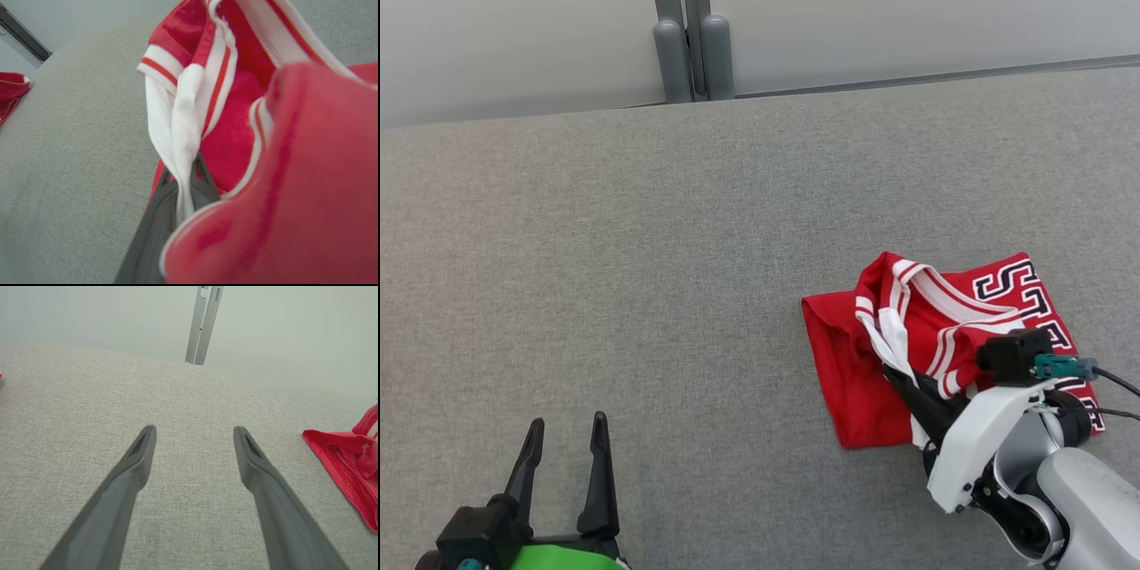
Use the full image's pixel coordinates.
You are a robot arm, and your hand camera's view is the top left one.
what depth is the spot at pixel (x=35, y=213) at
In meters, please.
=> 0.216 m
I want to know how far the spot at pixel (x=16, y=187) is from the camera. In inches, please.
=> 10.0 in
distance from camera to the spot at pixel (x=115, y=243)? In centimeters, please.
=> 16.0 cm
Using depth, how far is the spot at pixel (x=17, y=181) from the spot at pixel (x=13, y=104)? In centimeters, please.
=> 24.5 cm
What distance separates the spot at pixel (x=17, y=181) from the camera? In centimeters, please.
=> 25.8 cm
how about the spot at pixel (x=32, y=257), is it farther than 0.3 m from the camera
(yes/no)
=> no
